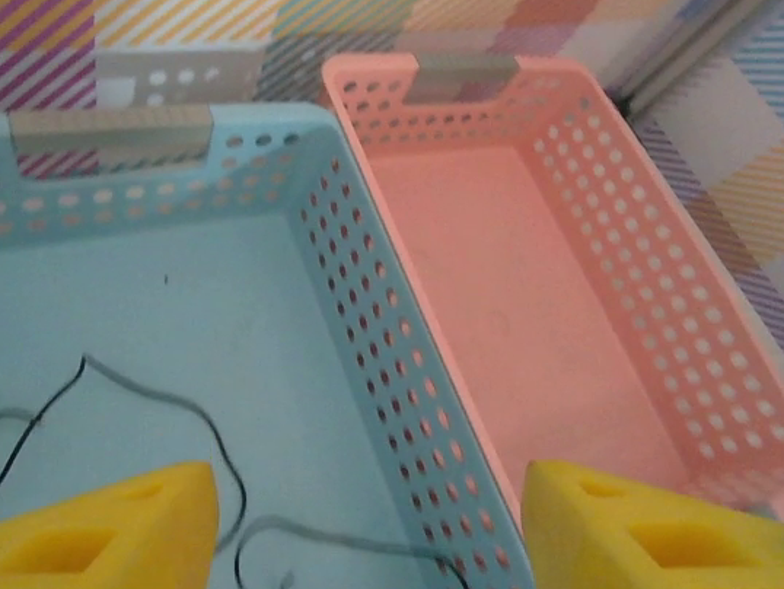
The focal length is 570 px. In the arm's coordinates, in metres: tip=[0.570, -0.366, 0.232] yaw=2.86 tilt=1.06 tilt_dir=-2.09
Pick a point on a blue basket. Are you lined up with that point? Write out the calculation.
Blue basket: pixel (346, 289)
Going straight down, the gripper lands at: (195, 575)
Error right in the image: about 0.051 m
Error up in the image: about 0.131 m
Image right, in the arm's axes = (cos(yaw), sin(yaw)) = (cos(2.86), sin(2.86)) = (-0.961, 0.278)
Image up, in the arm's axes = (-sin(yaw), cos(yaw)) = (-0.278, -0.961)
Move = error right * image right + error up * image up = 0.051 * (-0.961, 0.278) + 0.131 * (-0.278, -0.961) = (-0.085, -0.112) m
Target = tip + move = (0.570, -0.366) + (-0.085, -0.112) = (0.485, -0.478) m
Length of the move = sqrt((-0.085)^2 + (-0.112)^2) = 0.141 m
Lined up (within 0.02 m)? 0.141 >= 0.02, so no
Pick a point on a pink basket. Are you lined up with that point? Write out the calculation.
Pink basket: pixel (665, 346)
Going straight down, the gripper lands at: (195, 575)
Error right in the image: about 0.276 m
Error up in the image: about 0.138 m
Image right, in the arm's axes = (cos(yaw), sin(yaw)) = (cos(2.86), sin(2.86)) = (-0.961, 0.278)
Image up, in the arm's axes = (-sin(yaw), cos(yaw)) = (-0.278, -0.961)
Move = error right * image right + error up * image up = 0.276 * (-0.961, 0.278) + 0.138 * (-0.278, -0.961) = (-0.304, -0.056) m
Target = tip + move = (0.570, -0.366) + (-0.304, -0.056) = (0.266, -0.422) m
Length of the move = sqrt((-0.304)^2 + (-0.056)^2) = 0.309 m
Lined up (within 0.02 m)? 0.309 >= 0.02, so no
